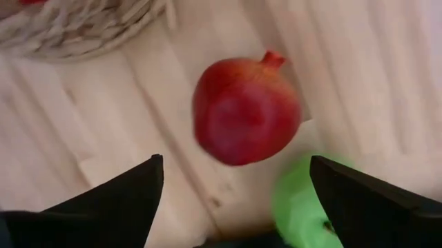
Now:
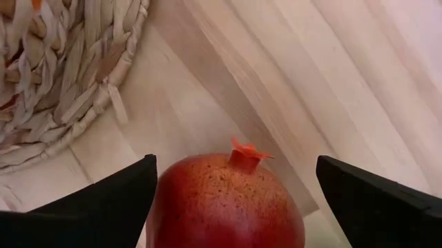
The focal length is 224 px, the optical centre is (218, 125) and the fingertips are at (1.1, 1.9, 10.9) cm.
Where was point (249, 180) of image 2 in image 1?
[274, 73]
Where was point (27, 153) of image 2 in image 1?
[87, 46]
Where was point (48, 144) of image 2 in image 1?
[106, 40]
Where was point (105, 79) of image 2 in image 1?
out of view
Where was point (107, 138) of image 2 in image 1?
[155, 41]
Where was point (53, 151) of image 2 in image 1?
[109, 47]
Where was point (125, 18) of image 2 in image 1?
out of view
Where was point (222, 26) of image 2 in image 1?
out of view
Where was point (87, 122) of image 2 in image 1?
[142, 24]
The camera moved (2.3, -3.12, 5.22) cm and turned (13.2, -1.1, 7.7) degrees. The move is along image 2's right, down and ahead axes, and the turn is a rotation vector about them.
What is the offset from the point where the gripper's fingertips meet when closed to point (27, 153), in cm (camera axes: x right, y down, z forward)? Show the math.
In image 1: (87, 46)
Lens distortion: small
Without the rotation = (87, 46) rotated by (-13.2, 1.1, -7.7) degrees = (93, 118)
Disparity in x = 93 - 27 = 66 px
Pixels from centre = 93 - 218 = -125 px
Depth = (focal length * move right - pixels from centre * move ahead) / disparity = (224 * 2.3 - (-125) * 5.22) / 66 = (515.2 - (-652.5)) / 66 = 1167.7 / 66 = 17.7 cm
Right of the camera: about -15.4 cm
Down from the camera: about 2.3 cm
Offset = (right, down, depth) - fingertips = (-15.4, 2.3, 17.7) - (1.1, 1.9, 10.9) = (-16.5, 0.4, 6.8) cm
Between the fingers? no
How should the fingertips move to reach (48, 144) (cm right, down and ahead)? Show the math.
In image 1: (106, 40)
Lens distortion: small
Without the rotation = (106, 40) rotated by (-13.2, 1.1, -7.7) degrees = (110, 110)
Disparity in x = 110 - 48 = 62 px
Pixels from centre = 110 - 218 = -108 px
Depth = (focal length * move right - pixels from centre * move ahead) / disparity = (224 * 2.3 - (-108) * 5.22) / 62 = (515.2 - (-563.76)) / 62 = 1078.96 / 62 = 17.4 cm
Right of the camera: about -13.4 cm
Down from the camera: about 1.5 cm
Offset = (right, down, depth) - fingertips = (-13.4, 1.5, 17.4) - (1.1, 1.9, 10.9) = (-14.5, -0.4, 6.5) cm
Between the fingers? no
